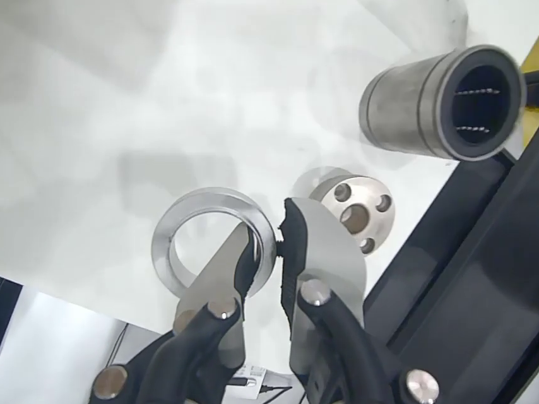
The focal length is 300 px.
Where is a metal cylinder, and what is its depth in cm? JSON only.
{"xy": [478, 81], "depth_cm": 14.2}
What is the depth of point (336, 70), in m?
0.182
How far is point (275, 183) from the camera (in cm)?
19.6
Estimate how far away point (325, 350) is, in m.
0.081
